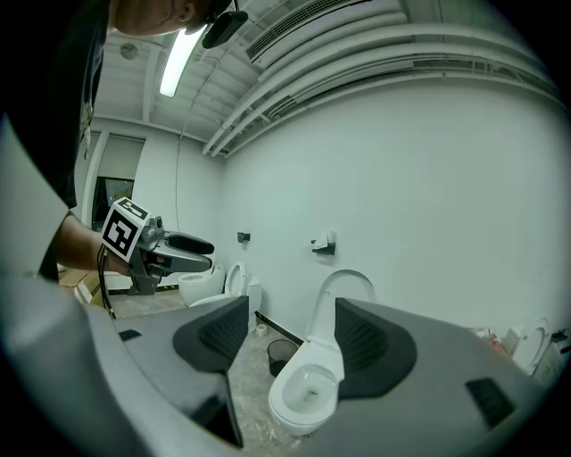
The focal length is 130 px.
Find the distance between point (181, 125) and the camera. (Unit: m)
Answer:
1.6
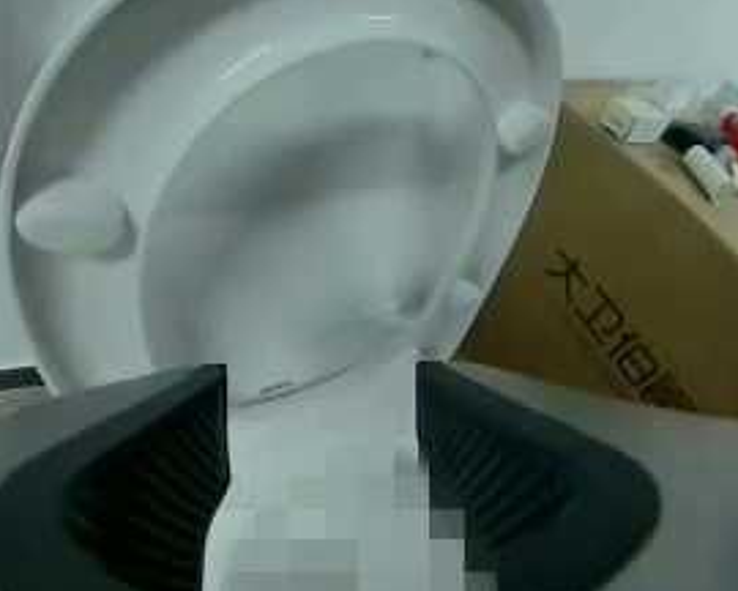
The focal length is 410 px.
Find the distance between point (706, 132) and the camera. (Unit: m)
Answer:
0.6
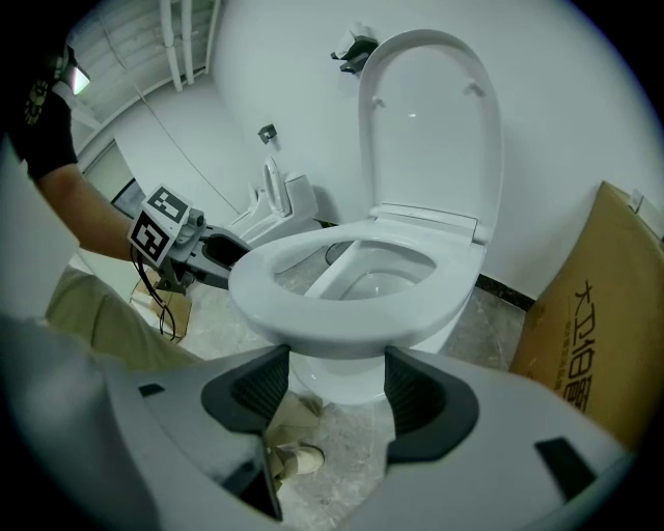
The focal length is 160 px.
Find the distance between point (404, 188) and the camera. (Unit: m)
Answer:
0.4
